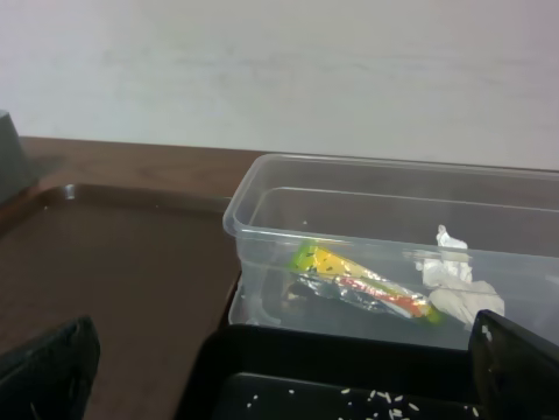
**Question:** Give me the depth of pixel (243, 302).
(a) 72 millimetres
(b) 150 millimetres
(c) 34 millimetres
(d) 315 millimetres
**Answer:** d

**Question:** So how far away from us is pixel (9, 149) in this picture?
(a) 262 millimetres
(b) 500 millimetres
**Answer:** b

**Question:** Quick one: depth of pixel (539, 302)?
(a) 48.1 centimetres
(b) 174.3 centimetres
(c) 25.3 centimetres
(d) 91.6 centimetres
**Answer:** c

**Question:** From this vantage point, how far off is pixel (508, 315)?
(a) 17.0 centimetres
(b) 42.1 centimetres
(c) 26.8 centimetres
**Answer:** c

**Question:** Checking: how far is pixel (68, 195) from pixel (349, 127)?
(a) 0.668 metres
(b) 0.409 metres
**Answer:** b

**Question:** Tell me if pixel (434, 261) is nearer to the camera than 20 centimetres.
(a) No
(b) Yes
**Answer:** a

